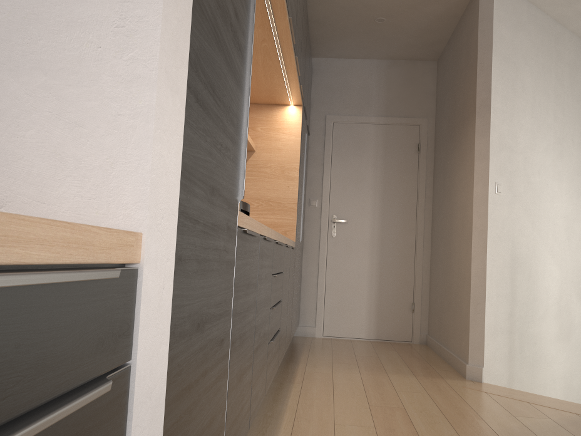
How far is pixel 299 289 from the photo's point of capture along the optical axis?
5.00 m

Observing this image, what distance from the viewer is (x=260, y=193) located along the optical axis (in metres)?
4.14

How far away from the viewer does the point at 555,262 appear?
14.0 ft

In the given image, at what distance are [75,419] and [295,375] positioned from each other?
301 centimetres

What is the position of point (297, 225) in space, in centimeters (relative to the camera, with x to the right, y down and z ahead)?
(5, 6, 417)

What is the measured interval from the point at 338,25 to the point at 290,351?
2.71 meters

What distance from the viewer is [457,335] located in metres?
3.99

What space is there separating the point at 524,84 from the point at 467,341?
6.18ft

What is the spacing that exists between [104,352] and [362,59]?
5147 millimetres

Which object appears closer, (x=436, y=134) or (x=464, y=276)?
(x=464, y=276)

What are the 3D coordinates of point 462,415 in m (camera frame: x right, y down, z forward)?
(0.85, 0.98, 2.76)

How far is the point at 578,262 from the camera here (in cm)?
457

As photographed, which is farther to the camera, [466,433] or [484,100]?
[484,100]

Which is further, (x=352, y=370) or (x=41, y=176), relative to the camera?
(x=352, y=370)

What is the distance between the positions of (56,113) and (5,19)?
158 mm

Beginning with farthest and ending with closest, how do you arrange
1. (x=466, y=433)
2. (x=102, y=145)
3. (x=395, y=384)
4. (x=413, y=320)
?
(x=413, y=320) > (x=395, y=384) > (x=466, y=433) > (x=102, y=145)

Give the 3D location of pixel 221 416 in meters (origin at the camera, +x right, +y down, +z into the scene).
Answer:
(-0.17, 0.50, 1.40)

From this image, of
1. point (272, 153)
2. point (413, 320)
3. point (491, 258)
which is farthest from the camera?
point (413, 320)

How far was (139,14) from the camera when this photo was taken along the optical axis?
0.77 meters

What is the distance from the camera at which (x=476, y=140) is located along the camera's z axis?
3.76 metres

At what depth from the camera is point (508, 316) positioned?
3801mm

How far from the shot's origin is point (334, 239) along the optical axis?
208 inches

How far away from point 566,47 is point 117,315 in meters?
4.77
